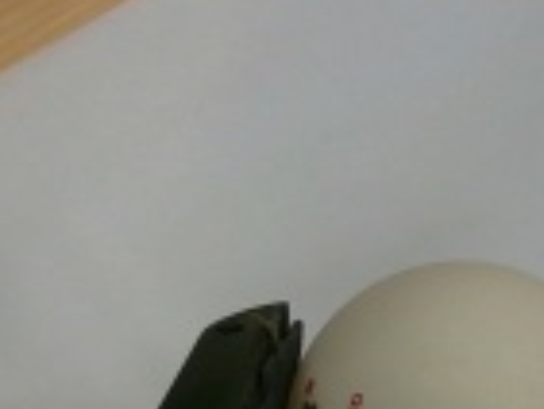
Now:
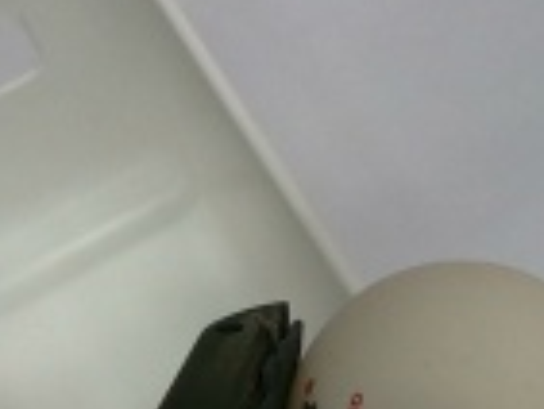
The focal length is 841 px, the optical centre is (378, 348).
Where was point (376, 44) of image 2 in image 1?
[161, 259]
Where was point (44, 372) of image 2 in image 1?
out of view
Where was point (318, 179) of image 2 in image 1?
[107, 404]
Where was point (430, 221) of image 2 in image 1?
out of view
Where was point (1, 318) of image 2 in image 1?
out of view
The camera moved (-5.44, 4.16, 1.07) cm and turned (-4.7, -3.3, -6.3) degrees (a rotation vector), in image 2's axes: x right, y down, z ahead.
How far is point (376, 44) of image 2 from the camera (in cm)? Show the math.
In image 1: (161, 259)
Lens distortion: small
Corrected for the turn = (161, 259) rotated by (4.7, 3.3, 6.3) degrees = (224, 169)
Shift in x = 224 - 376 = -152 px
Pixels from centre = 224 - 378 = -154 px
Depth = (focal length · move right - pixels from centre · move ahead) / shift = (841 · (-5.44) - (-154) · 1.07) / (-152) = (-4575.04 - (-164.78)) / (-152) = -4410.26 / (-152) = 29.0 cm
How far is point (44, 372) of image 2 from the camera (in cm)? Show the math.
In image 1: out of view, so can't triangulate
Depth by eye ≈ 25.1 cm
